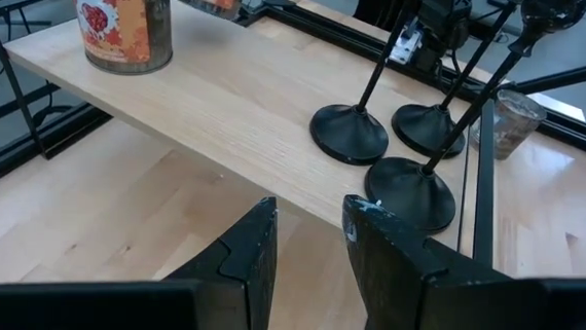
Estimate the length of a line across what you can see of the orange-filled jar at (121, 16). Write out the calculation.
Physical size ≈ 6.9 cm
Endpoints: (78, 18), (169, 14)
Size in the image = √((169 − 78)² + (18 − 14)²) = 91 px
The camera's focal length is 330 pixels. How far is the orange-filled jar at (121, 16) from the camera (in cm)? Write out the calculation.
Distance from the camera = focal length × physical size / size in the image = 330 × 6.9 / 91 = 25.0 cm
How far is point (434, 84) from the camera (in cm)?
67.9
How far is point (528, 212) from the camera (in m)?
0.477
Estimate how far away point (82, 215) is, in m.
0.345
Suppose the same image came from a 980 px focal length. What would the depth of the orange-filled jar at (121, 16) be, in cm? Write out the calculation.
Distance from the camera = focal length × physical size / size in the image = 980 × 6.9 / 91 = 74.3 cm
